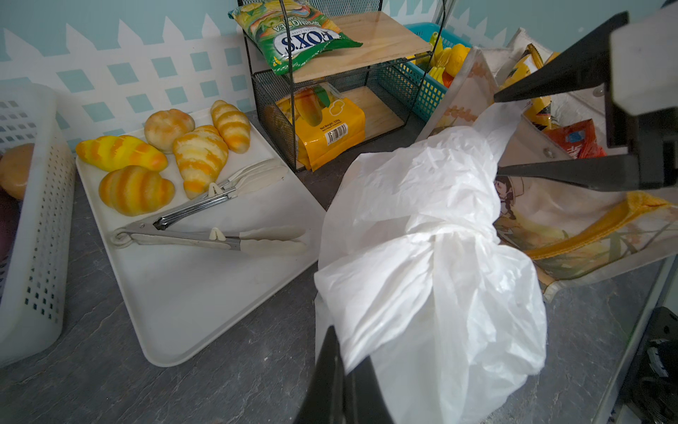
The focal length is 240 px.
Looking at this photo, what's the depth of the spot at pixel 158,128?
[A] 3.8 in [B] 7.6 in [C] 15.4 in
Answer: C
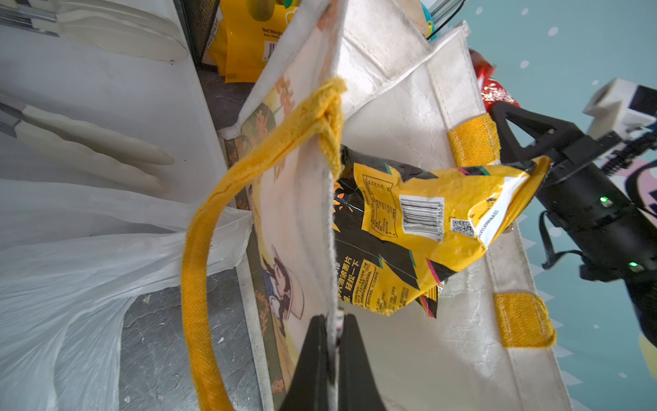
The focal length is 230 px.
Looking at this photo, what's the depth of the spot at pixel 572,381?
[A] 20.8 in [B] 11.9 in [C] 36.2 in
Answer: A
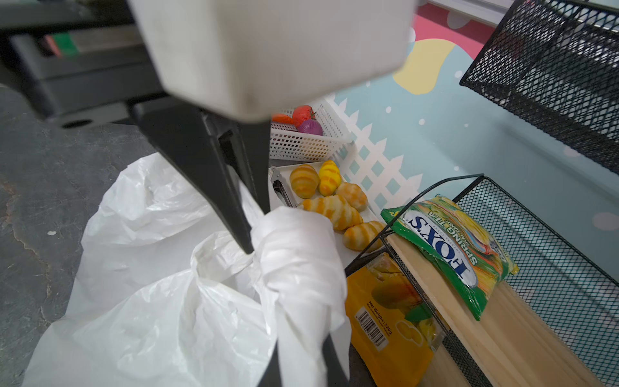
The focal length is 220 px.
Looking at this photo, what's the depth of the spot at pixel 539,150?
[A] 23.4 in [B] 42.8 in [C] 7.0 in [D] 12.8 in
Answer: D
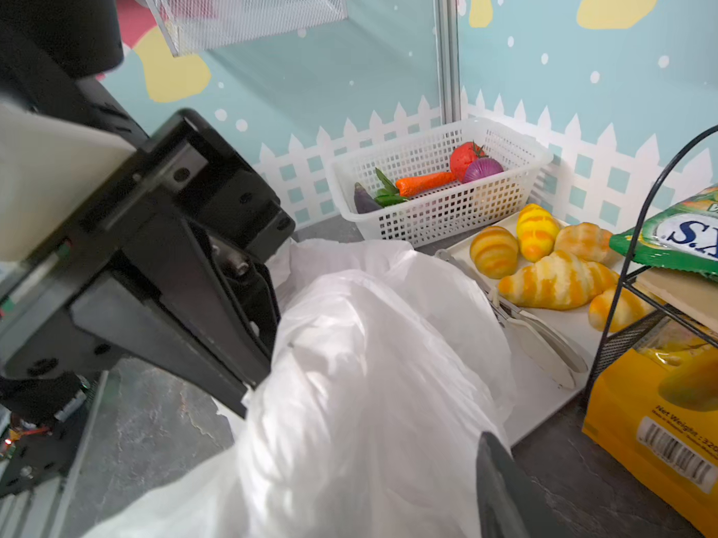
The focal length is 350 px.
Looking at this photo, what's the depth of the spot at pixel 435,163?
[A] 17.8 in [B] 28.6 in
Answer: B
